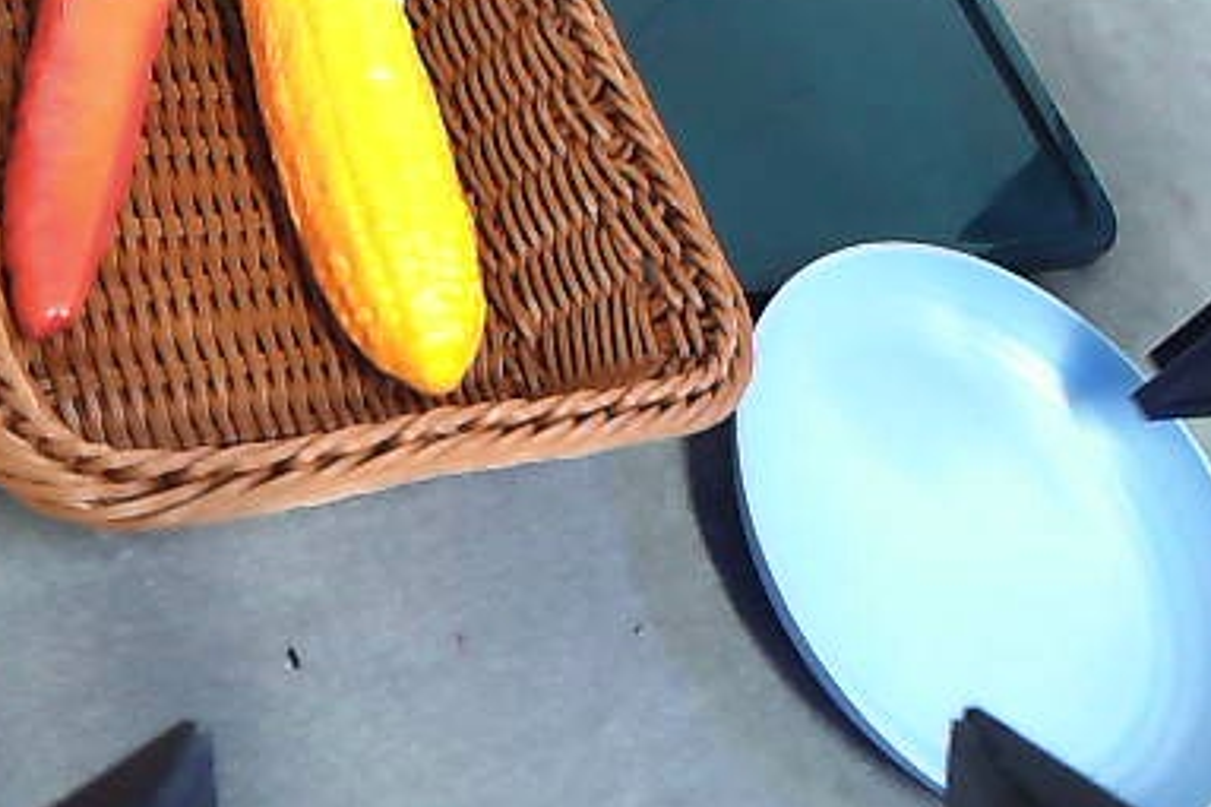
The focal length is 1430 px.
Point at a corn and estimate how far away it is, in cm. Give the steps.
Location: (349, 106)
Endpoints: (284, 180), (444, 130)
Size in the image = sqrt((444 - 284)^2 + (180 - 130)^2) = 168 px
Physical size ≈ 4.2 cm
Distance = focal length * physical size / size in the image = 1430 * 4.2 / 168 = 35.8 cm
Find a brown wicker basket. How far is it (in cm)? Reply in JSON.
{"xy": [207, 394], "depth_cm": 35.3}
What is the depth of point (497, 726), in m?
0.357
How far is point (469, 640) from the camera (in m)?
0.366
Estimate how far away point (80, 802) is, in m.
0.104
